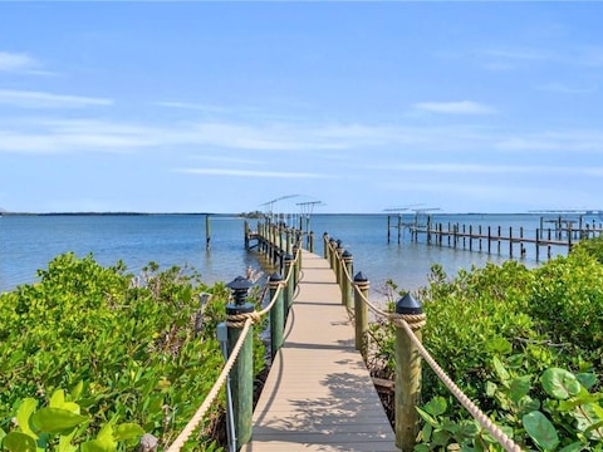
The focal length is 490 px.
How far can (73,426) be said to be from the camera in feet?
4.28

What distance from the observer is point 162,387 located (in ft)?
10.7

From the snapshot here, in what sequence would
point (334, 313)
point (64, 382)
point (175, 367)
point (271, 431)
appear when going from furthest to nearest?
point (334, 313) > point (271, 431) > point (175, 367) > point (64, 382)

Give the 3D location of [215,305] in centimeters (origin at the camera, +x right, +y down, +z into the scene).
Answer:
(-106, 99, 609)

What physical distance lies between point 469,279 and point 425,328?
272 cm

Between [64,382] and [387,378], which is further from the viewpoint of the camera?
[387,378]

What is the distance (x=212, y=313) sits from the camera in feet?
20.3

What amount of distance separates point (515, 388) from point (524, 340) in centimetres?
120

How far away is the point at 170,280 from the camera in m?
7.09

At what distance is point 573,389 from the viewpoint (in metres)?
2.02

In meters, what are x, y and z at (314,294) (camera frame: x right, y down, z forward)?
(0.31, 1.58, 11.24)

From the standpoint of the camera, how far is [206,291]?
254 inches

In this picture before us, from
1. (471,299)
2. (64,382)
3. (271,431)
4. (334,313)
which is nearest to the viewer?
(64,382)

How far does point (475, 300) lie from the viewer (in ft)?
15.8

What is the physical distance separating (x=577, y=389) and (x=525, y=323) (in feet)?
5.70

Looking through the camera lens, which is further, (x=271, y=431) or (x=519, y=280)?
(x=519, y=280)

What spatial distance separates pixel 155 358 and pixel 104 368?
52 cm

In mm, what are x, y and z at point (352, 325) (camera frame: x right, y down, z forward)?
(837, 1640, 7999)

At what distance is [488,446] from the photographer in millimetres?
2268

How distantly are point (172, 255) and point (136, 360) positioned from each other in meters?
37.1

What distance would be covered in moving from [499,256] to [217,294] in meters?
31.3

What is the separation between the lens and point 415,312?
3.50 meters

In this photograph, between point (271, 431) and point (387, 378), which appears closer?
point (271, 431)
